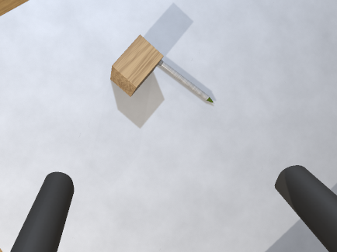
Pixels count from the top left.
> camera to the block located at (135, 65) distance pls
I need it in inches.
12.0in
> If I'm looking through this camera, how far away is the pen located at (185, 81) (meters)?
0.391m
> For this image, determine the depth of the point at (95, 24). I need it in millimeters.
356mm
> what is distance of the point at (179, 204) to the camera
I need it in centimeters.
37.9cm
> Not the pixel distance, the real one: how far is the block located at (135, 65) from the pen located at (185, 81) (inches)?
4.5in
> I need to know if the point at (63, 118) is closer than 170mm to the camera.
no
